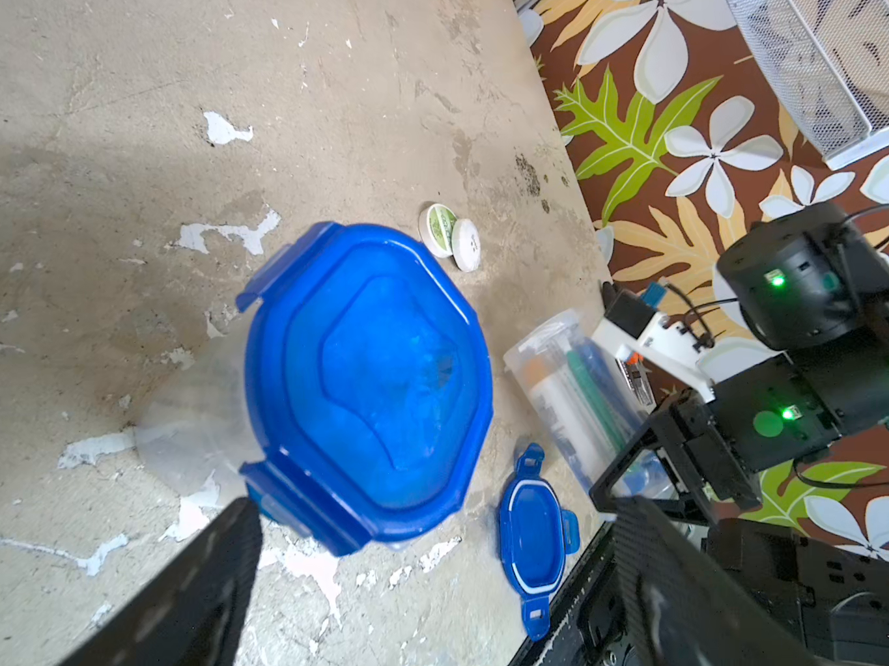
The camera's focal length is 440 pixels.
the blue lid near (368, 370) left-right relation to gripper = left
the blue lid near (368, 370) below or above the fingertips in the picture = above
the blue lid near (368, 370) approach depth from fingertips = 3cm
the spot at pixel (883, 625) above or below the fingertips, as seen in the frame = below
